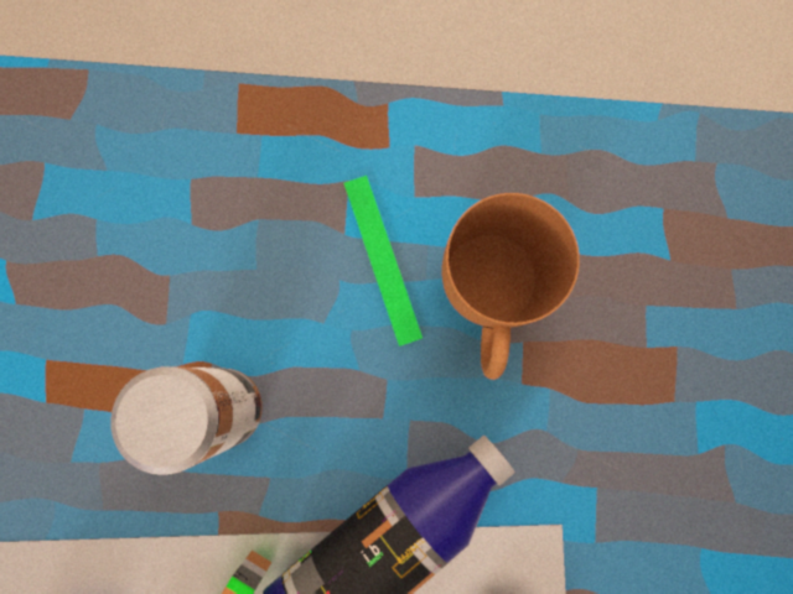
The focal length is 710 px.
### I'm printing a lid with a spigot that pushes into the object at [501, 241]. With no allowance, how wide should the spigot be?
74 millimeters

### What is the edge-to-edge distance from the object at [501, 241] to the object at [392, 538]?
37 millimeters

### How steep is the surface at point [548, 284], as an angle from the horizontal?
85 deg

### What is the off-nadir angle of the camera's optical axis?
6 deg

